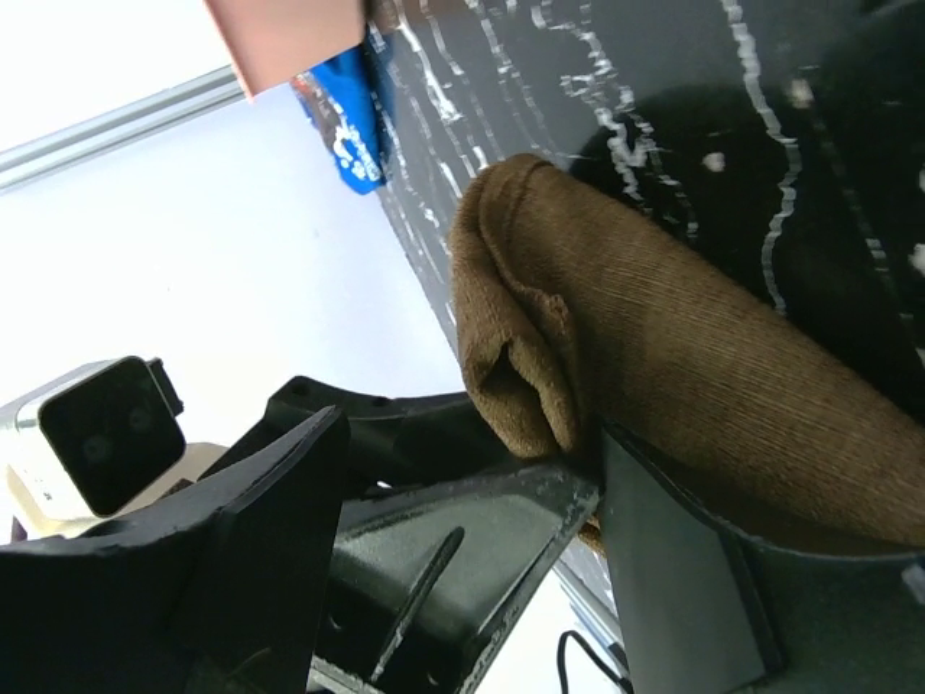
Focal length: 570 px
Align with the olive-brown soft cloth napkin at column 588, row 314: left or right?
=> right
how far do the fingers have to go forward to get to the olive-brown soft cloth napkin at column 588, row 314
=> 1.9 cm
